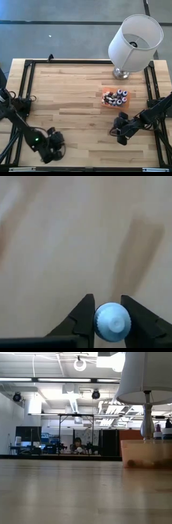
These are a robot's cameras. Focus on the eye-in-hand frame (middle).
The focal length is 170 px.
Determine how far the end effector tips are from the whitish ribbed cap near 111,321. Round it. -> About 4 centimeters.
